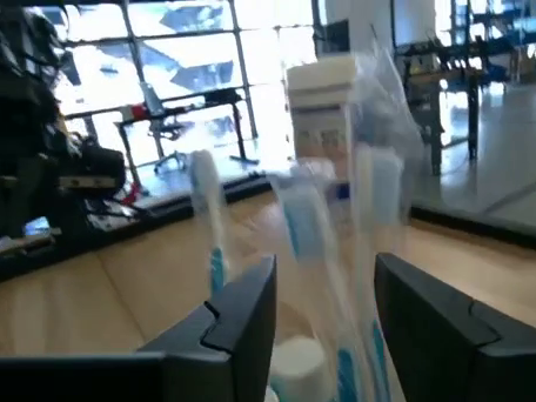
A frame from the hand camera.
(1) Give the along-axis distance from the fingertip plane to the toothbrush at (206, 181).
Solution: 0.137 meters
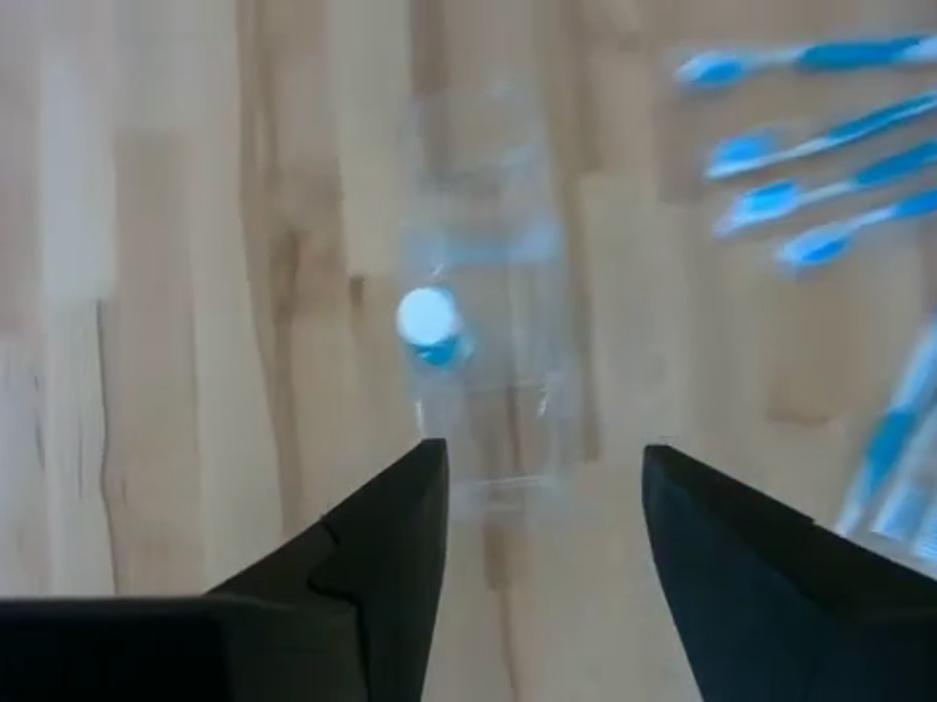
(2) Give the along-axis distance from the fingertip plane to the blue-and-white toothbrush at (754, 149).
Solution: 0.279 meters
